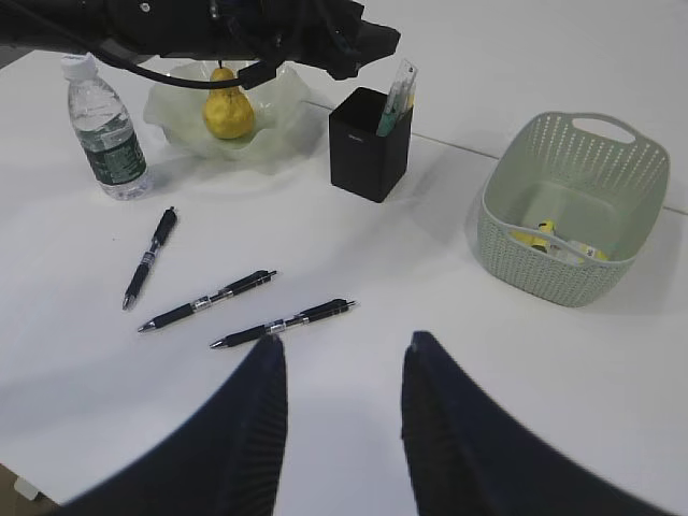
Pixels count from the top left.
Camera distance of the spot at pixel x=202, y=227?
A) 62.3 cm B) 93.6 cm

A) 62.3 cm

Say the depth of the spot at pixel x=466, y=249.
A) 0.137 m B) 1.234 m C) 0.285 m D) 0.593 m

D) 0.593 m

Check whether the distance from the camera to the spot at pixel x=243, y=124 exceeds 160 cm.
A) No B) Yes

A) No

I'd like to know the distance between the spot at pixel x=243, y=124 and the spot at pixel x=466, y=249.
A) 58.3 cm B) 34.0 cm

B) 34.0 cm

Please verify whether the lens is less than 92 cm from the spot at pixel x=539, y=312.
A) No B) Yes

B) Yes

